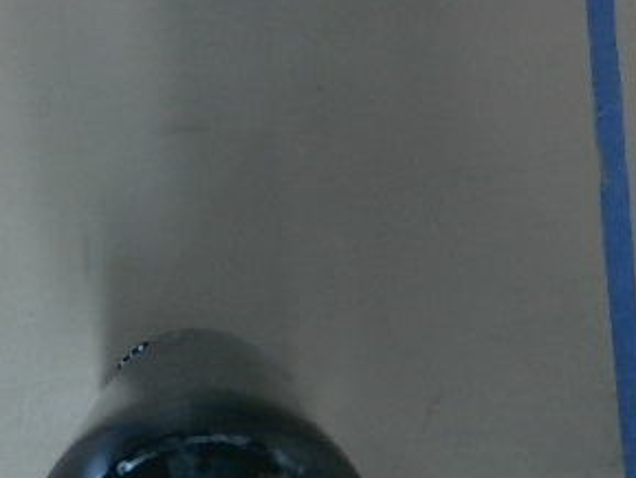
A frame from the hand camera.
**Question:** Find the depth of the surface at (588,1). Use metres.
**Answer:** About 0.359 m

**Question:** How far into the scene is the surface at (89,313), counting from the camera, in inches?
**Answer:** About 13.3 in

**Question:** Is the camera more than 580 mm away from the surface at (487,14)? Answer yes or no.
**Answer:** No

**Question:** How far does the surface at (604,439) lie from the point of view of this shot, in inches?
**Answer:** About 14.3 in

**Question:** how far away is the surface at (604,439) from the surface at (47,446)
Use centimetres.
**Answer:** About 19.1 cm

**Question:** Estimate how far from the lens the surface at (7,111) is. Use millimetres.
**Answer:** About 332 mm

